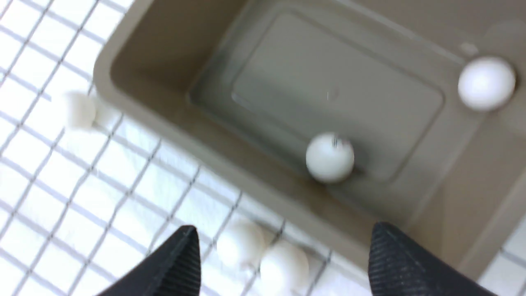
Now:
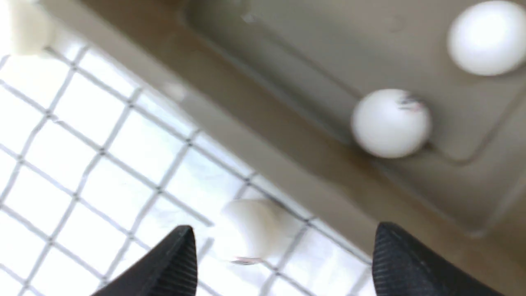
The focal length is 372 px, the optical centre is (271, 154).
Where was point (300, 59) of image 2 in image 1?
[268, 119]
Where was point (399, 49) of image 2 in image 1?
[334, 108]
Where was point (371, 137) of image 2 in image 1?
[315, 166]
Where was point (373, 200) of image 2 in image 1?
[313, 204]
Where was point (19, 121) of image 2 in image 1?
[68, 176]
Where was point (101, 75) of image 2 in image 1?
[130, 139]
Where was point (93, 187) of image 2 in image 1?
[122, 220]
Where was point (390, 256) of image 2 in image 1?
on the gripper
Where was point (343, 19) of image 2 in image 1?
[295, 91]
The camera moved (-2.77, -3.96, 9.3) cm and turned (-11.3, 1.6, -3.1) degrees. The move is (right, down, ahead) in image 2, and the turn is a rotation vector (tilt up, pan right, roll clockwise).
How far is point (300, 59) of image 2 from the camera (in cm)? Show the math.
In image 1: (268, 119)
Lens distortion: small
With the camera's turn undone = (268, 119) rotated by (11.3, -1.6, 3.1) degrees = (261, 42)
Disparity in x = 261 - 300 = -39 px
Pixels from centre = 261 - 271 = -10 px
Depth = (focal length · move right - pixels from centre · move ahead) / disparity = (372 · (-2.77) - (-10) · 9.3) / (-39) = (-1030.44 - (-93)) / (-39) = -937.44 / (-39) = 24.0 cm
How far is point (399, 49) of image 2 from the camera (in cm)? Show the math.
In image 1: (334, 108)
Lens distortion: small
With the camera's turn undone = (334, 108) rotated by (11.3, -1.6, 3.1) degrees = (330, 34)
Disparity in x = 330 - 399 = -69 px
Pixels from centre = 330 - 271 = 59 px
Depth = (focal length · move right - pixels from centre · move ahead) / disparity = (372 · (-2.77) - 59 · 9.3) / (-69) = (-1030.44 - 548.7) / (-69) = -1579.14 / (-69) = 22.9 cm
